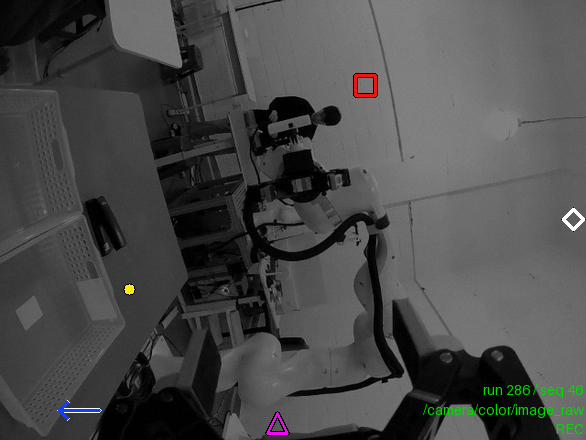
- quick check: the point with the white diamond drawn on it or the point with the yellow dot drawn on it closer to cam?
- the point with the yellow dot drawn on it
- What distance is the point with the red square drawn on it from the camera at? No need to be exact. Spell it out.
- four hundred four centimetres
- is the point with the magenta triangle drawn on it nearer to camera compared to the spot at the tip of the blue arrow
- no
